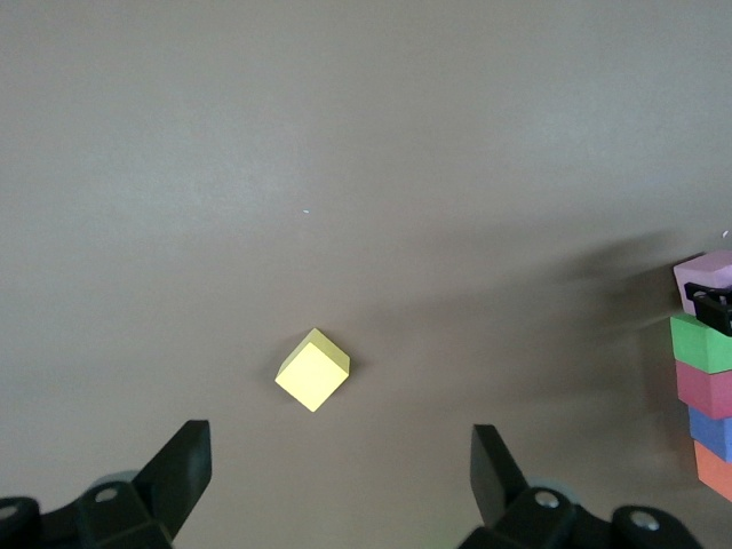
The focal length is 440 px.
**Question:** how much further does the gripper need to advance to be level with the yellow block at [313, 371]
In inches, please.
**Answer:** 13.4 in.

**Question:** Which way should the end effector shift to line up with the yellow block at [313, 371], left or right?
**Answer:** Left.

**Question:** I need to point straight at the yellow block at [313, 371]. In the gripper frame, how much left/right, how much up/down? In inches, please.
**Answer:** Left by 2.1 in, down by 2.9 in.

